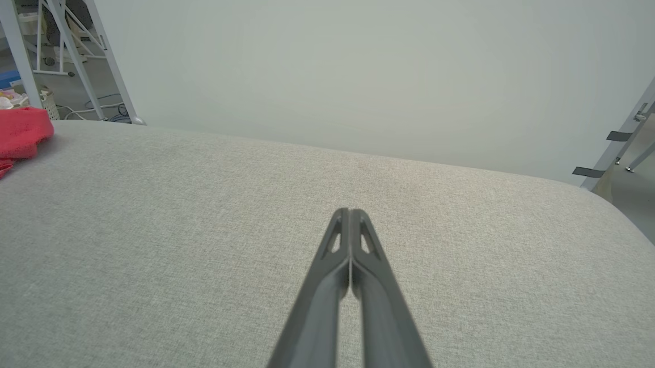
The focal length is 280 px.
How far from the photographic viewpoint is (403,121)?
628 mm

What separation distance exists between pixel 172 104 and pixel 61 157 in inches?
15.69

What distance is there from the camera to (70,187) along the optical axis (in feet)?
1.12

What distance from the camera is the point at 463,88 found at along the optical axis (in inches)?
21.91

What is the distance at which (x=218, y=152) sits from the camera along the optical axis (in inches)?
16.91

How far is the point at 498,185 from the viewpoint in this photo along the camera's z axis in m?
0.40

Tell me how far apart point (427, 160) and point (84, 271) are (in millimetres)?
640

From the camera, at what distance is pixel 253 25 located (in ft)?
1.93

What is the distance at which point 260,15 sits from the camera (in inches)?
22.52

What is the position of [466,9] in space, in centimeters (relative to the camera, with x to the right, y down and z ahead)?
(24.7, -31.0, 48.0)

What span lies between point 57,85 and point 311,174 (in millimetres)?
2301

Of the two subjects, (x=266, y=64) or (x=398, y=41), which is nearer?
(x=398, y=41)

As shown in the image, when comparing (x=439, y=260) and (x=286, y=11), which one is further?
(x=286, y=11)

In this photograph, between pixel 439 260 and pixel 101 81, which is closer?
pixel 439 260

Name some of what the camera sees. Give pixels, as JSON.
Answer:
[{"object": "garment", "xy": [9, 137]}]

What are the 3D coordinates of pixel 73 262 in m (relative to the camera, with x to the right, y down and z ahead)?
(-0.235, 0.073, 0.257)

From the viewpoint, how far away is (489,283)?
25.3 centimetres

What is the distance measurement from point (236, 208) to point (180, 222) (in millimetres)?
58
